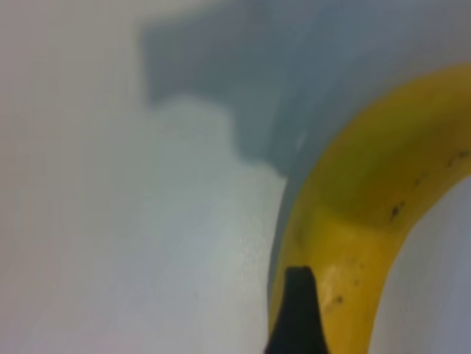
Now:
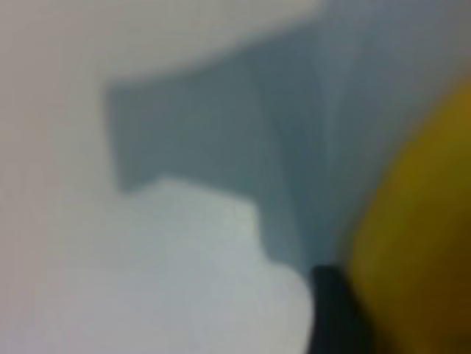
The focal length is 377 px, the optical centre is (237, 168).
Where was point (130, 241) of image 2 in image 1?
[152, 223]
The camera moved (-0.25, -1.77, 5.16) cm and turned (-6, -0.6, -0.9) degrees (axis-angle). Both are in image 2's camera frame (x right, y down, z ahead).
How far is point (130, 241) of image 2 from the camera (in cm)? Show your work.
In image 1: (152, 223)
Lens distortion: small
Without the rotation = (152, 223) rotated by (6, 0.6, 0.9) degrees = (156, 182)
Parallax in y = 182 − 241 = -59 px
Pixels from centre = 182 − 168 = 14 px
Depth = (focal length × move down − pixels from centre × move ahead) / parallax = (377 × (-1.77) − 14 × 5.16) / (-59) = (-667.29 − 72.24) / (-59) = -739.53 / (-59) = 12.5 cm
